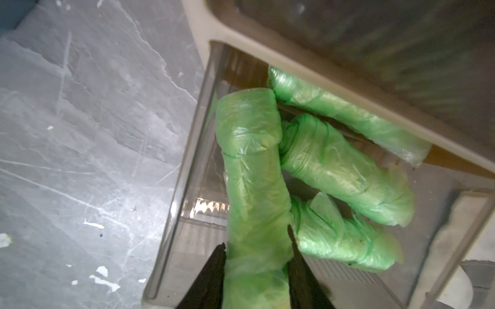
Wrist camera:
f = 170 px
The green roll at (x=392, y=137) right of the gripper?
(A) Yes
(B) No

(A) Yes

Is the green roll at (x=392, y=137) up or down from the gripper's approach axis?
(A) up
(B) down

(A) up

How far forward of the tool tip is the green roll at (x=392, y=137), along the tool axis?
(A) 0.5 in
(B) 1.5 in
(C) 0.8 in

(B) 1.5 in

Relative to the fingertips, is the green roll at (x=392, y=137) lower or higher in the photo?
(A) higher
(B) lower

(A) higher

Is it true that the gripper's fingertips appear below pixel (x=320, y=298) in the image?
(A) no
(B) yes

(A) no

